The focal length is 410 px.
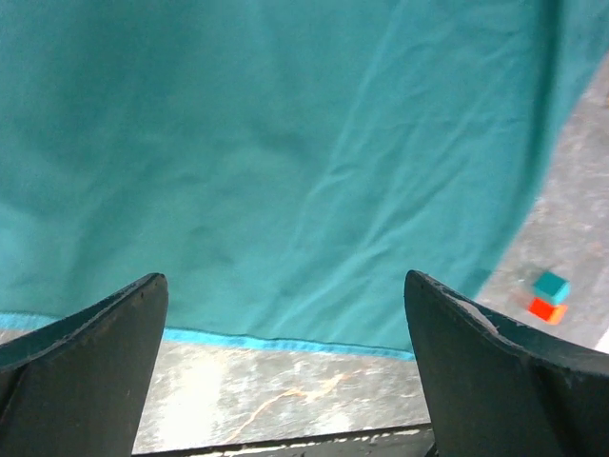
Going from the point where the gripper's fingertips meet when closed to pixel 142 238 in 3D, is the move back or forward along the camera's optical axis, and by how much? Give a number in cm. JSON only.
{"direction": "forward", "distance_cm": 5.4}

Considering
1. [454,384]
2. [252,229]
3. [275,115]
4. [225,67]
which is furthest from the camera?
[252,229]

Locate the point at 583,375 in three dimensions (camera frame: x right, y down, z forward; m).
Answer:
(0.042, 0.022, 0.062)

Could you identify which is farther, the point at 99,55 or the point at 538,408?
the point at 99,55

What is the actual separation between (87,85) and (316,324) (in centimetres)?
21.1

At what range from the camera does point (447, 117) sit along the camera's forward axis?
0.931 ft

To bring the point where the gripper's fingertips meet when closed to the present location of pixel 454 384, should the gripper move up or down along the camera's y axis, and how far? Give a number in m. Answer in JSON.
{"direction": "down", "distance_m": 0.021}

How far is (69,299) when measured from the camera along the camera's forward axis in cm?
19.6

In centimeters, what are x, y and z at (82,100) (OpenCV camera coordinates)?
(-9.2, -5.3, 16.5)

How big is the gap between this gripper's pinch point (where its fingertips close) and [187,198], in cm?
8.5

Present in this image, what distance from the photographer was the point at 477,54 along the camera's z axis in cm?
27.5

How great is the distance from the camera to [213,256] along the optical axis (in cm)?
23.0

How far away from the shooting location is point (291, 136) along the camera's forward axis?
0.225m

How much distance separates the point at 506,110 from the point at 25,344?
0.333 metres

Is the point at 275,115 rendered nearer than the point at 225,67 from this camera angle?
No

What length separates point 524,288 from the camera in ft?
1.516

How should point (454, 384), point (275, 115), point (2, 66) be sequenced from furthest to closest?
point (275, 115) > point (2, 66) > point (454, 384)

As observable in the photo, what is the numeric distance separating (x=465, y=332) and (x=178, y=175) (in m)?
0.151

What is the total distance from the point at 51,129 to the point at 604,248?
625 mm

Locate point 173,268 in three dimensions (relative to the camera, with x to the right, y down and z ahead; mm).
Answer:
(-71, 21, 219)

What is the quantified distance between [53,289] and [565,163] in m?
0.431

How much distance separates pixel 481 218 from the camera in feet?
1.177

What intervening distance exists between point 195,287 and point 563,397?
19.6cm

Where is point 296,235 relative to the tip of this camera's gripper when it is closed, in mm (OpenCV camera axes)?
(2, -15, 106)

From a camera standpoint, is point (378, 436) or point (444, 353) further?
point (378, 436)

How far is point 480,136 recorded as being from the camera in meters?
0.312

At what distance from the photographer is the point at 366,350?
34.9 centimetres
